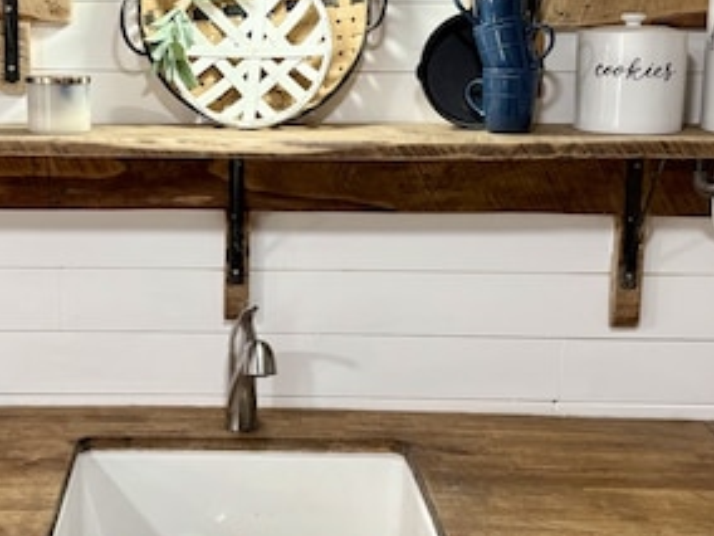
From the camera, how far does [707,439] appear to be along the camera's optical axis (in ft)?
6.33

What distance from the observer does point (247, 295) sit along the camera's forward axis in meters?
1.90

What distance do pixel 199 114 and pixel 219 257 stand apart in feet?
0.85

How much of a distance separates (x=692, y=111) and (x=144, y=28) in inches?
35.6

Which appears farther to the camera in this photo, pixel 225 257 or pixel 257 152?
pixel 225 257

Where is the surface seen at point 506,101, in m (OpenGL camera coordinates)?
(0.22, 0.25, -1.70)

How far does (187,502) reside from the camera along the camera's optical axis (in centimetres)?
181

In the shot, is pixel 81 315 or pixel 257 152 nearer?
pixel 257 152

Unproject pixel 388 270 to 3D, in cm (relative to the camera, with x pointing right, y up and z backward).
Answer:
(5, 0, -193)

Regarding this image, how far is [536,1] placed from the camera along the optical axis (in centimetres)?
184

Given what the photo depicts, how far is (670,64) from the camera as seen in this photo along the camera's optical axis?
5.69ft

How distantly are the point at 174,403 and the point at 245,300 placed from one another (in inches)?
8.6

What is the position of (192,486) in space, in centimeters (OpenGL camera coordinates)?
(-27, -35, -180)

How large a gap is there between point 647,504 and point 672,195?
1.81ft

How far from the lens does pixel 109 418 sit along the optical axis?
1856 mm

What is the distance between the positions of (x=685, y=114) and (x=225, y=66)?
0.76 m

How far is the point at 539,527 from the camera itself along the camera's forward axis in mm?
1545

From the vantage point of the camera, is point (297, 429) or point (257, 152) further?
point (297, 429)

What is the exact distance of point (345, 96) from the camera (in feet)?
6.07

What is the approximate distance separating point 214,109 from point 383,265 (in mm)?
395

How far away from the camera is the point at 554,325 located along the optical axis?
77.8 inches
